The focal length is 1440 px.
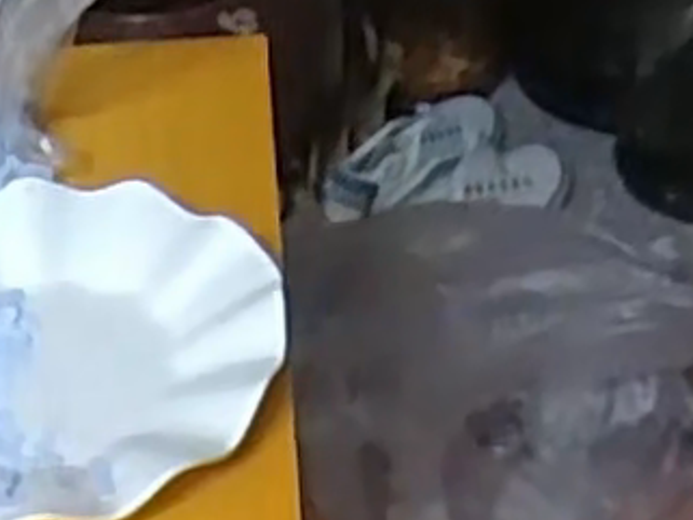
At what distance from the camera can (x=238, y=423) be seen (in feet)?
1.651

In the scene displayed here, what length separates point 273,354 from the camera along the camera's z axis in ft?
1.730

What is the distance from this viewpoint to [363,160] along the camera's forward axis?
4.478 ft

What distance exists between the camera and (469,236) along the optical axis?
1.118 m

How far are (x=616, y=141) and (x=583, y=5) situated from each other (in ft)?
0.511

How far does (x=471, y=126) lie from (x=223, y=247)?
0.839 meters

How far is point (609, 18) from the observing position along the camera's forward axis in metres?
1.360

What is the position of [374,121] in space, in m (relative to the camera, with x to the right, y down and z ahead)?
(0.027, -0.138, 1.445)

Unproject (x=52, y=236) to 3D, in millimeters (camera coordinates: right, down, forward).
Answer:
(-123, -10, 596)

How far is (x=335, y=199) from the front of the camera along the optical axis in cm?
133.8

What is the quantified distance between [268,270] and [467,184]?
0.749m

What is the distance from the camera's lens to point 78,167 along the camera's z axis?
65.2 centimetres

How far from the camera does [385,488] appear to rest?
1188 millimetres

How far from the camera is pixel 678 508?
1.114m

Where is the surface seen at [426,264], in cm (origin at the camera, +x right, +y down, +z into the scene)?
(5.7, 0.3, 104.5)
